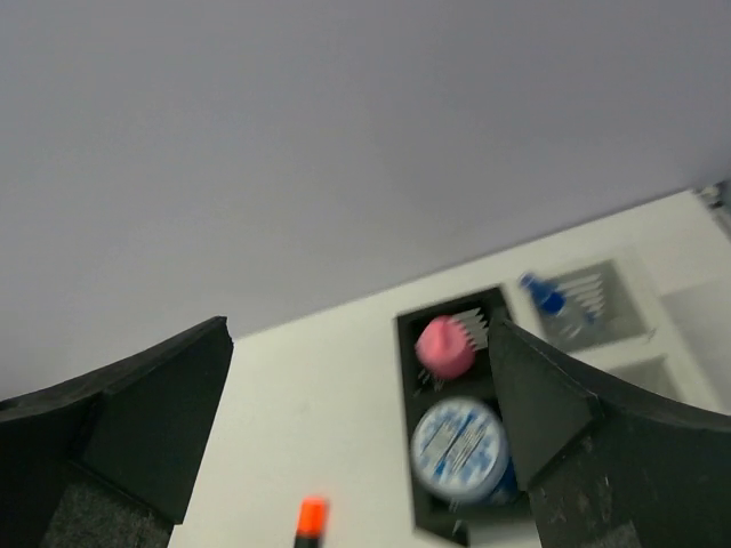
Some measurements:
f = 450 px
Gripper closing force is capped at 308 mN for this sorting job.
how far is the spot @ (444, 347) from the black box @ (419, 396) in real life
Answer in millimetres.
roughly 48 millimetres
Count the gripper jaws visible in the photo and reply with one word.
Two
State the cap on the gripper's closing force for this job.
308 mN
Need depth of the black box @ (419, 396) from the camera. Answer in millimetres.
roughly 377 millimetres
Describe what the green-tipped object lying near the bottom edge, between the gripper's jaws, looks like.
Its tip is actually orange rather than green, and the part below it is dark.
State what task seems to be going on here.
The gripper seems to be picking up or sorting small items on a white table with organizer bins.
